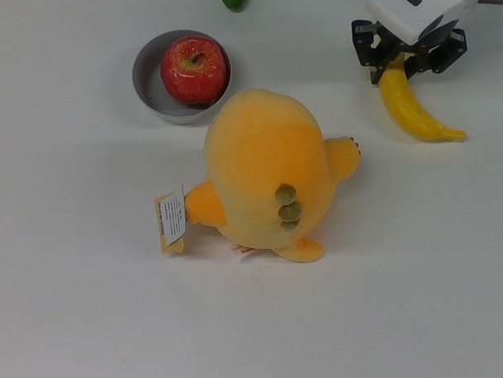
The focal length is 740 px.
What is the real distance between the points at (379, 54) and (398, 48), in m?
0.049
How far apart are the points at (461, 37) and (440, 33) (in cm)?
8.0
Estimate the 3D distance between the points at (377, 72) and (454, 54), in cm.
9.6
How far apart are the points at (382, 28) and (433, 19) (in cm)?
11.5
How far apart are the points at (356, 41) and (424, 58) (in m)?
0.086
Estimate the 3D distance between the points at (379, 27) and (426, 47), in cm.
5.8
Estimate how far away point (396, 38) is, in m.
0.828
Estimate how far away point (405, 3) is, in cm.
71.2
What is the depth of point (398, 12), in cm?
70.9
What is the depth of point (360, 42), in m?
0.835
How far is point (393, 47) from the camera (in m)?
0.834
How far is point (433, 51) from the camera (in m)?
0.885
